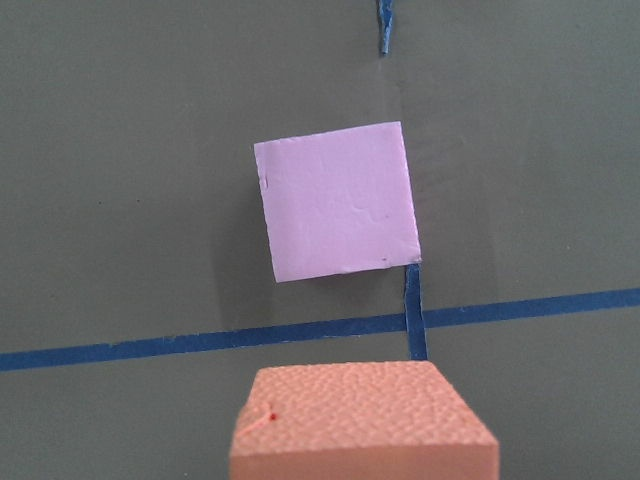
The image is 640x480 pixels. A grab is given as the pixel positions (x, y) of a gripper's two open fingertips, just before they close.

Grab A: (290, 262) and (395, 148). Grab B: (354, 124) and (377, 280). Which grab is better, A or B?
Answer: B

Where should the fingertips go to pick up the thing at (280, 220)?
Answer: [[249, 220], [423, 193]]

